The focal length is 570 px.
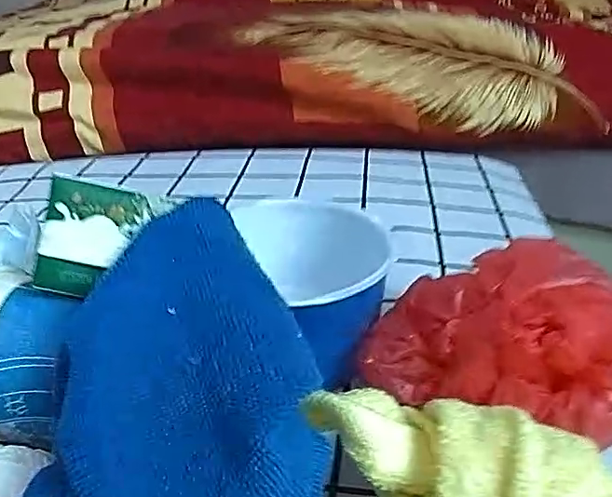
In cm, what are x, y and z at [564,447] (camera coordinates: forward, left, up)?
(12.6, -6.6, -4.5)

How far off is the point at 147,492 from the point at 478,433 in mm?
81

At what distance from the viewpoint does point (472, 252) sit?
0.321 meters

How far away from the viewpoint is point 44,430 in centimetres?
15.7

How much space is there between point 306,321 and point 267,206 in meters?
0.075

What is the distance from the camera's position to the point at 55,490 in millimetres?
113

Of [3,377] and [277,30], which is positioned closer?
[3,377]

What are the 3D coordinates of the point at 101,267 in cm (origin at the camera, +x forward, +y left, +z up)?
(16.6, 6.1, -0.5)

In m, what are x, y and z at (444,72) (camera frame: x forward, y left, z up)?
(0.476, -0.123, 0.157)

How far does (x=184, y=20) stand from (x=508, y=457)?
0.533 m

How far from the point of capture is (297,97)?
47.4 cm

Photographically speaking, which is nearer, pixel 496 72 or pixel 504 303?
pixel 504 303

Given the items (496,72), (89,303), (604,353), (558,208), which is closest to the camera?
(89,303)

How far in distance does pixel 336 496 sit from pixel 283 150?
0.337 m

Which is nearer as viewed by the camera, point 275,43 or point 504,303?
point 504,303

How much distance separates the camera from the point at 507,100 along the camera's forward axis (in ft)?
1.527

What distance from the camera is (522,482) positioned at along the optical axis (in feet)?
0.391

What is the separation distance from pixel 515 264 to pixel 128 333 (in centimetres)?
13.5

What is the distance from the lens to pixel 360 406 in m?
0.137

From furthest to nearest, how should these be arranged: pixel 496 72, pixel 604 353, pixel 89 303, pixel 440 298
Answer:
pixel 496 72, pixel 440 298, pixel 604 353, pixel 89 303

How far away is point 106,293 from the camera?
0.137 metres

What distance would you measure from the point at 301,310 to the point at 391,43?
14.77 inches

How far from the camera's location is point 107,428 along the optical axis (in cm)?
11.4
